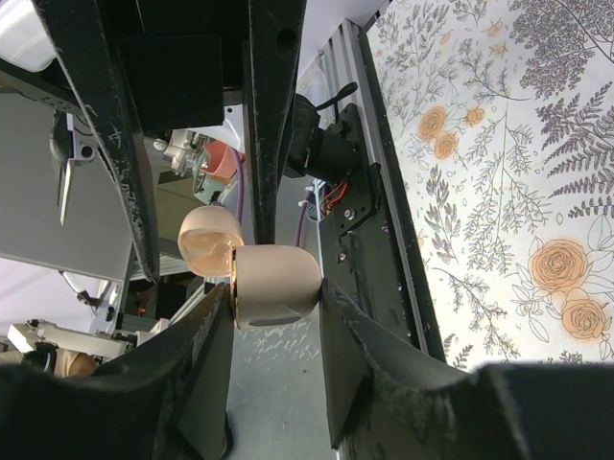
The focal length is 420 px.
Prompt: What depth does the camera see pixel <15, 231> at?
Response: Close to 1945mm.

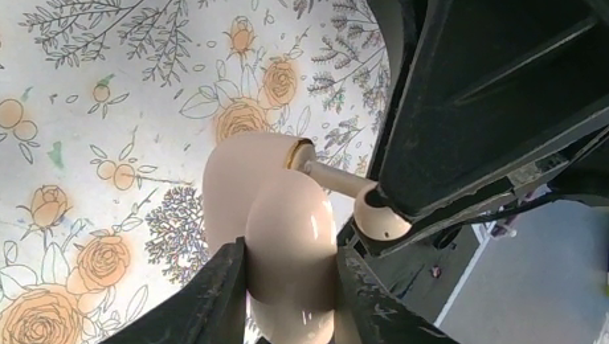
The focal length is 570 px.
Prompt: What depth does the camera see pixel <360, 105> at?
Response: Close to 402mm.

